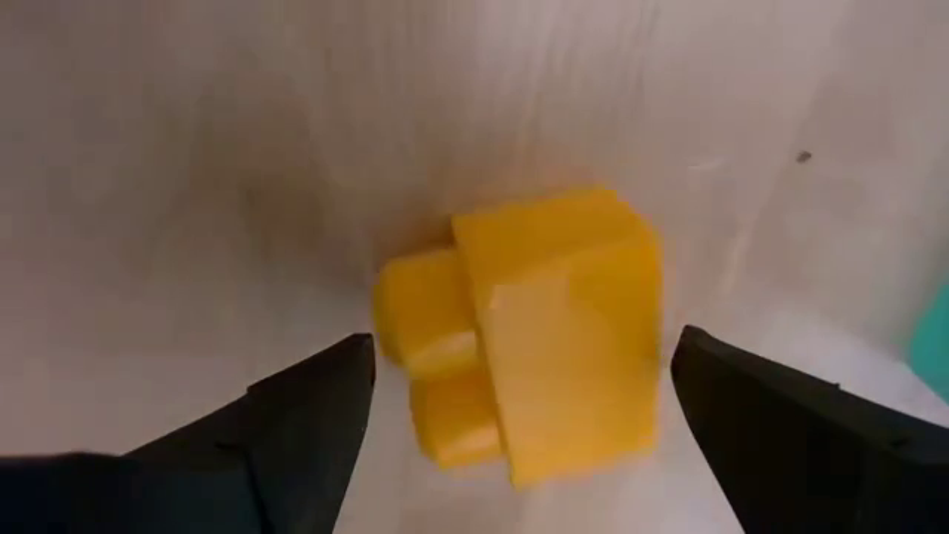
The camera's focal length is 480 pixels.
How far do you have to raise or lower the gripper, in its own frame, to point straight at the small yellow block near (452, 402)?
down by 1.5cm
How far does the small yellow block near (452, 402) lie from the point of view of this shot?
roughly 11.6cm
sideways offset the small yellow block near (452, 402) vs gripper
left by 1.6cm
